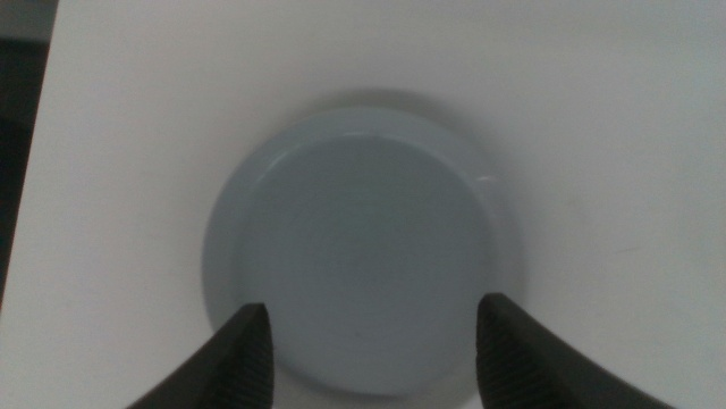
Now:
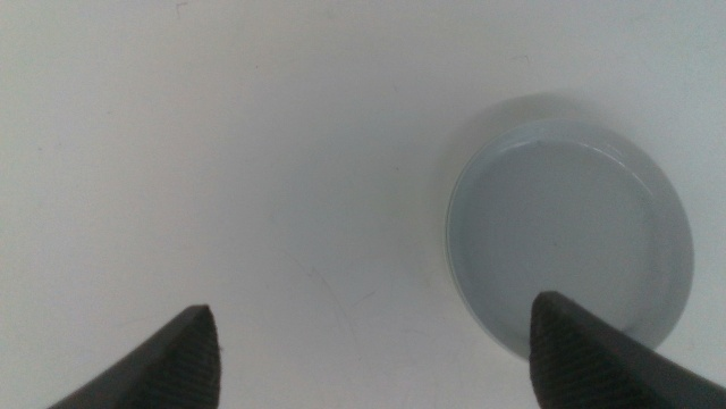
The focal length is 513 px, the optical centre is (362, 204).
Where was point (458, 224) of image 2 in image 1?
out of view
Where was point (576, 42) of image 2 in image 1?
out of view
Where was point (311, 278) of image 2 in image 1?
[581, 204]
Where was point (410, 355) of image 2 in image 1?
[669, 328]
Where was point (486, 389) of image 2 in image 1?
out of view
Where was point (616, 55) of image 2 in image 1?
out of view
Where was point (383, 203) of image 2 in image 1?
[689, 151]
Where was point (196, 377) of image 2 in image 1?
on the gripper
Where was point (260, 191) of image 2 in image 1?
[554, 91]
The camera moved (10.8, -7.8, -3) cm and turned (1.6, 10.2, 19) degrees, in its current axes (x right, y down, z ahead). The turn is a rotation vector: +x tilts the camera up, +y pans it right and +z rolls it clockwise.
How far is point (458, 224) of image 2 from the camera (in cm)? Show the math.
Match in image 1: out of view, so can't triangulate
Depth by eye ≈ 38.2 cm
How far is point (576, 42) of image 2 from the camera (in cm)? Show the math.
Match in image 1: out of view, so can't triangulate
Depth by eye ≈ 44.2 cm
